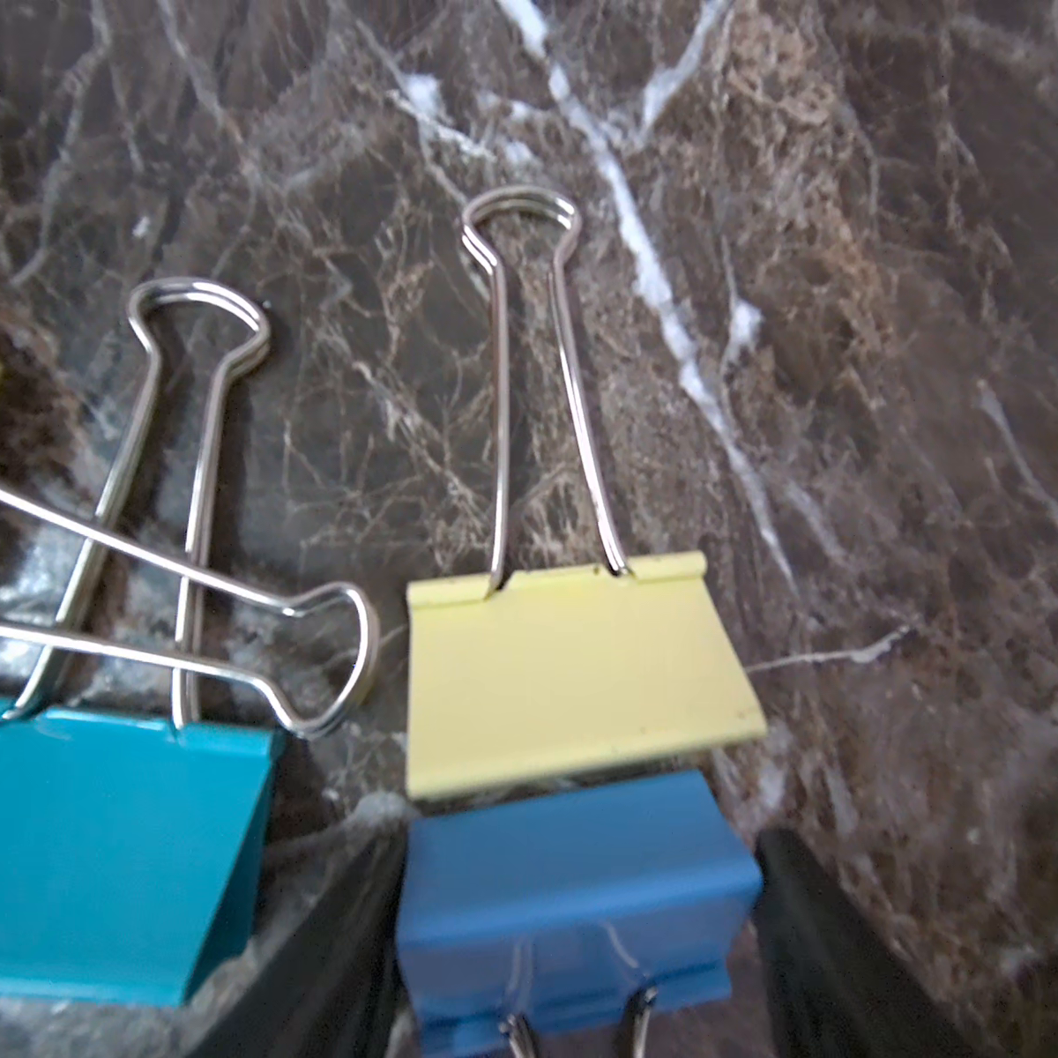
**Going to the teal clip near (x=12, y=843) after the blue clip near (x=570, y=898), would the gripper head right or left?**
left

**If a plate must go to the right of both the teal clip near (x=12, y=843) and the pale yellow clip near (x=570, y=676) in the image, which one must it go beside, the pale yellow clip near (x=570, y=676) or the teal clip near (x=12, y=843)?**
the pale yellow clip

